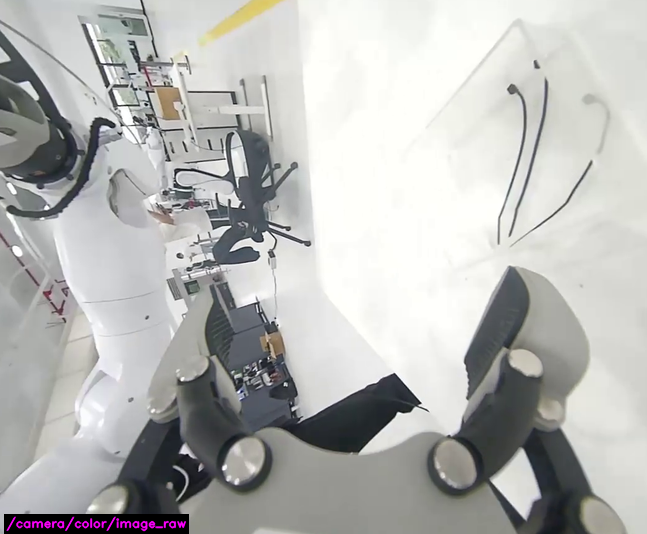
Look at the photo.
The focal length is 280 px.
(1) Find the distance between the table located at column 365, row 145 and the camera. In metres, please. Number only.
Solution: 0.29
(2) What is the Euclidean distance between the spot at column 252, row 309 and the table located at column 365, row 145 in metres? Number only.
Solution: 5.03
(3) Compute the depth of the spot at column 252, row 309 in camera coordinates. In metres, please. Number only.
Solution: 5.07
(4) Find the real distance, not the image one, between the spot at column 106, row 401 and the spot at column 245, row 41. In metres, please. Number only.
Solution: 3.12
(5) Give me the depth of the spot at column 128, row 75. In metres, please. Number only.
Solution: 5.19
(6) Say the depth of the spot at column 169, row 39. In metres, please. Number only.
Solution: 4.74
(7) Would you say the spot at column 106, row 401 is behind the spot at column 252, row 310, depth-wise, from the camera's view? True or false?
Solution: False.
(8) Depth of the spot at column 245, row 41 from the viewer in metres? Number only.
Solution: 2.56
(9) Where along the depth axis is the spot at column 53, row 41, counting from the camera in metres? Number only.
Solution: 4.85
